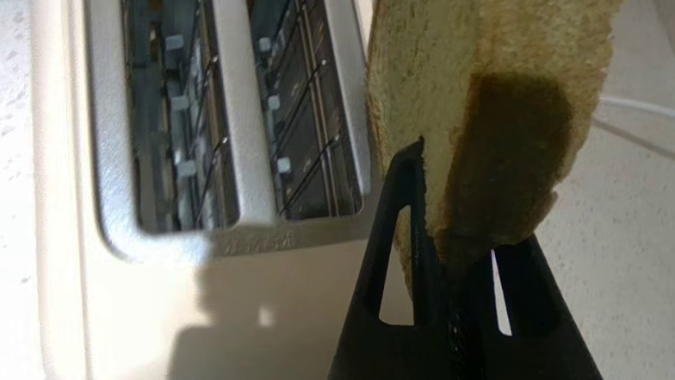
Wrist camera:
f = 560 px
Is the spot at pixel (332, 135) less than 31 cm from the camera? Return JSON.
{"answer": true}
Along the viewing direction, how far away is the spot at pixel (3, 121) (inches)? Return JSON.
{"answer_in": 12}
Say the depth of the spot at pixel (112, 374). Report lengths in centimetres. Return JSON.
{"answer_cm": 14}
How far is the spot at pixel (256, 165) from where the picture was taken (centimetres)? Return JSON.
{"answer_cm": 18}
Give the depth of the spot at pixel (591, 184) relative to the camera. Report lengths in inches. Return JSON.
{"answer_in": 17}
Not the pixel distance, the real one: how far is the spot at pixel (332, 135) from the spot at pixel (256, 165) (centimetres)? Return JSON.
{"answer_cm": 4}
